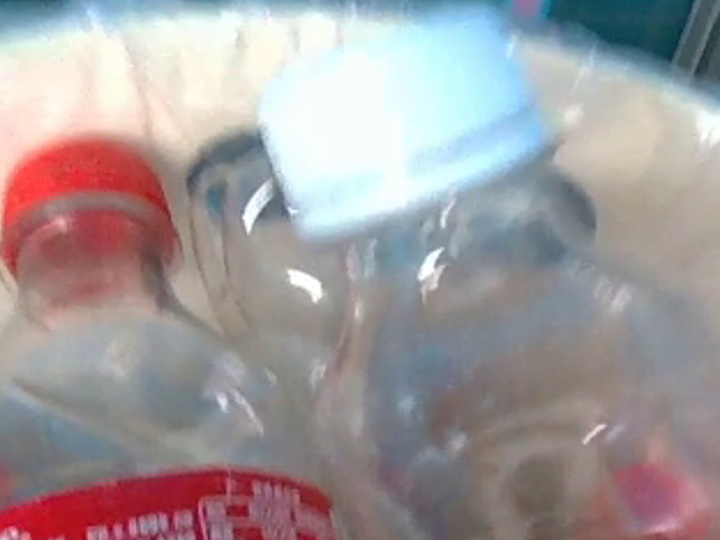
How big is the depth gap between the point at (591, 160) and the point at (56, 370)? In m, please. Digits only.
0.037
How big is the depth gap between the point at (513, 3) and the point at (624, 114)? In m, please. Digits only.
0.123
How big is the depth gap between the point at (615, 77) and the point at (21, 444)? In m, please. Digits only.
0.038
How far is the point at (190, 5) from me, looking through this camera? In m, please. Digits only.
0.169
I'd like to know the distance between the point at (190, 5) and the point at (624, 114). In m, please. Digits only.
0.082
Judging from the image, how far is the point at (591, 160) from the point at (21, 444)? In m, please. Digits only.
0.113
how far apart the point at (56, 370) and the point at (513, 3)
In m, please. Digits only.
0.205
